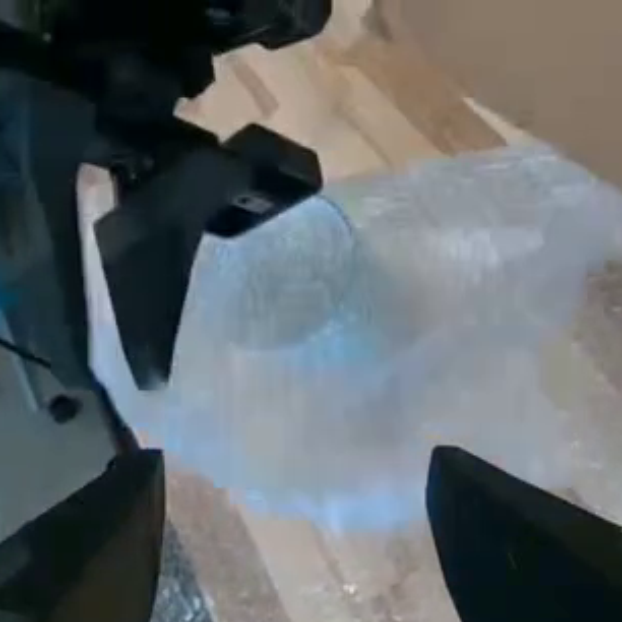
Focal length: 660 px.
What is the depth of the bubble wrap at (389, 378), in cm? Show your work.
Actual size ~ 22.1 cm
Opposite edges: (385, 526), (395, 175)
Apparent size = sqrt((395 - 385)**2 + (526 - 175)**2) = 351 px
Distance = focal length * actual size / apparent size = 660 * 22.1 / 351 = 41.6 cm
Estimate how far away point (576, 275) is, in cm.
35.5
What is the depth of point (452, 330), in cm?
38.4
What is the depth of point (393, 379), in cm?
39.6
